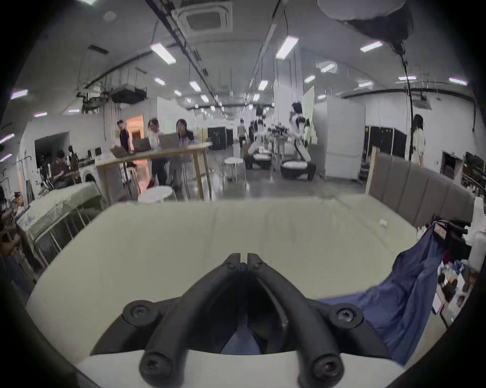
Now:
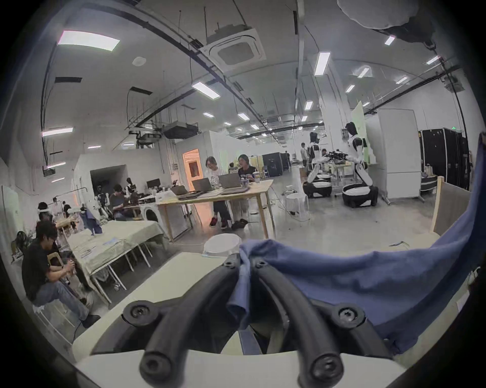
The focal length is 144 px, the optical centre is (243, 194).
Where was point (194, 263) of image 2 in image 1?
[126, 210]
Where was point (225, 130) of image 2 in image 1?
[174, 100]
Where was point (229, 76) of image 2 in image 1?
[191, 44]
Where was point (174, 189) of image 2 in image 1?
[114, 151]
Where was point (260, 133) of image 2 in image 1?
[209, 106]
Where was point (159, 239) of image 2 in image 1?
[98, 203]
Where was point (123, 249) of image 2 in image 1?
[63, 211]
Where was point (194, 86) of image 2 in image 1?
[152, 47]
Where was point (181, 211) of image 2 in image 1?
[120, 177]
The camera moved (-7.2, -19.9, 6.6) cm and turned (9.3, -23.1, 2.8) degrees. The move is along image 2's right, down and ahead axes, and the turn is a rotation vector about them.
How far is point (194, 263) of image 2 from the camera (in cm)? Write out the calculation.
In image 1: (126, 210)
Lens distortion: too large to triangulate
Depth by eye ≈ 87.3 cm
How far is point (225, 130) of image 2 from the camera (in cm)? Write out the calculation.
In image 1: (174, 100)
Lens distortion: too large to triangulate
Depth by eye ≈ 784.7 cm
